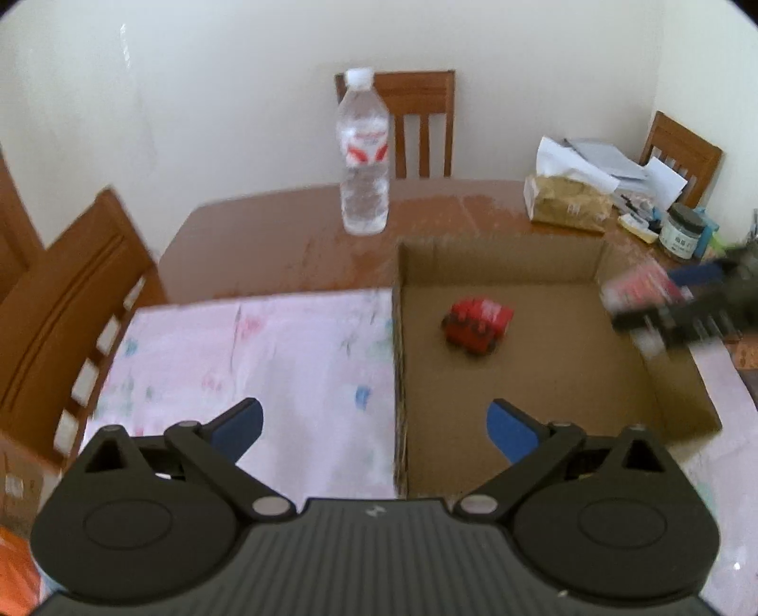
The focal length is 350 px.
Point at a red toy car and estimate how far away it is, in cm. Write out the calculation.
Location: (474, 323)
Edge pixels: (450, 311), (502, 336)
Apparent size = √((502 − 450)² + (336 − 311)²) = 58 px
Actual size ≈ 5.1 cm
Depth = focal length × actual size ÷ apparent size = 350 × 5.1 ÷ 58 = 30.8 cm
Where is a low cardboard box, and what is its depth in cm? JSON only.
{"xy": [562, 364], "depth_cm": 28.5}
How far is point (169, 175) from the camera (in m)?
1.101
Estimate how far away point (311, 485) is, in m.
0.237
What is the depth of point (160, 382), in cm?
30.4
